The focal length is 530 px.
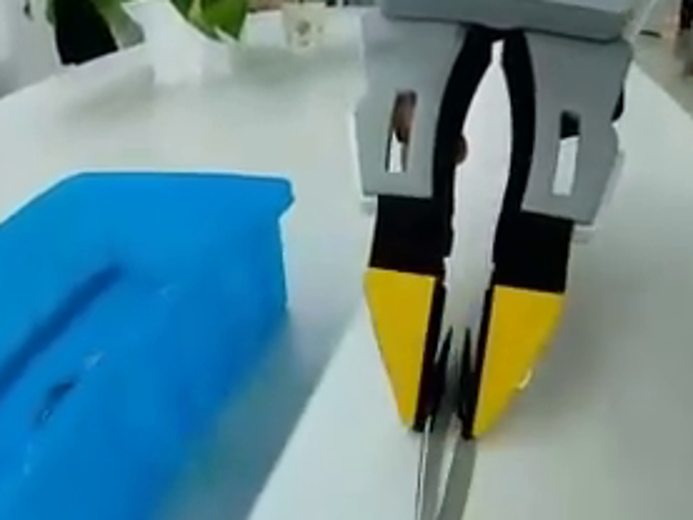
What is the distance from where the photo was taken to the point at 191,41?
618 millimetres

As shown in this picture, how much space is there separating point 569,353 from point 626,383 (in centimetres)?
2.5

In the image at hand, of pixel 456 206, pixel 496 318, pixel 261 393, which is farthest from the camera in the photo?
pixel 456 206

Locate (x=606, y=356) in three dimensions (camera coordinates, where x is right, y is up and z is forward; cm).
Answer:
(9.8, -3.5, 18.0)

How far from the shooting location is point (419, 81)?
15.4 centimetres

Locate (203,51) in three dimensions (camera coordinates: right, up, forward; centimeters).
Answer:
(-18.7, 27.2, 63.0)

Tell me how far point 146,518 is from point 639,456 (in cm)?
15.3

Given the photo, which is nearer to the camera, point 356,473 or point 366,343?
point 356,473

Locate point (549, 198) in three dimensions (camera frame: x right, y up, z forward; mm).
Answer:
(57, 19, 142)

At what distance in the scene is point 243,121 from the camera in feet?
1.53

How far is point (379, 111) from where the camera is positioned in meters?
0.16

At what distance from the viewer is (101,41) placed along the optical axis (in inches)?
52.45

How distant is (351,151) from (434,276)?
24.6 centimetres

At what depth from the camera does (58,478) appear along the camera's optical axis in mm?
98

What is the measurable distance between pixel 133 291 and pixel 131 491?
12.4 centimetres

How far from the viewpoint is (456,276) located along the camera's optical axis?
0.23 metres

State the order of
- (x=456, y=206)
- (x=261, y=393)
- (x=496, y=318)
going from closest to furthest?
(x=496, y=318) < (x=261, y=393) < (x=456, y=206)

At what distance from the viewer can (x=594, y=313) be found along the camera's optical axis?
8.00 inches

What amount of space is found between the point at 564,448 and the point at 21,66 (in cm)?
328.5

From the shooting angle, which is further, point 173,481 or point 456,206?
point 456,206

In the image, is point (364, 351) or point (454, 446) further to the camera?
point (364, 351)

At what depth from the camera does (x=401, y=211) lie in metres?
0.15

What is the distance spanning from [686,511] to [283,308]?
6.50 inches
